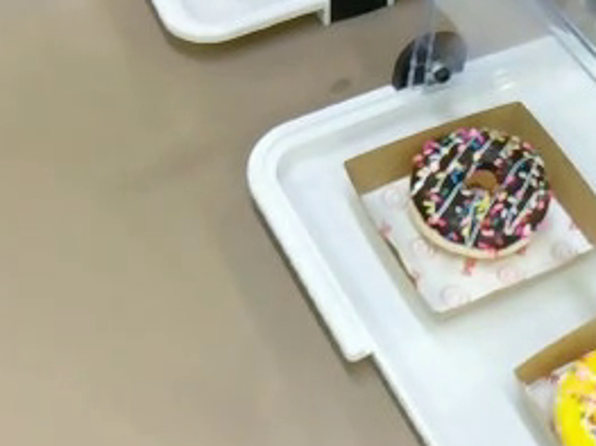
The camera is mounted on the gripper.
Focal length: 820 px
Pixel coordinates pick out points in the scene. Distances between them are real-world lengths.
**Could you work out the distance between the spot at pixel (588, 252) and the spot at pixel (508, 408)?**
About 11.8 cm.

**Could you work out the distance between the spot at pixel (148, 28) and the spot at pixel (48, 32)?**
About 9.0 cm.

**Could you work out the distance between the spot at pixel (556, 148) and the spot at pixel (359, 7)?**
About 21.4 cm.

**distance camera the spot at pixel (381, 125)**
About 57.7 cm.

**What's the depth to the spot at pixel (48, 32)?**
About 67.6 cm.

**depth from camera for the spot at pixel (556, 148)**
About 54.0 cm.

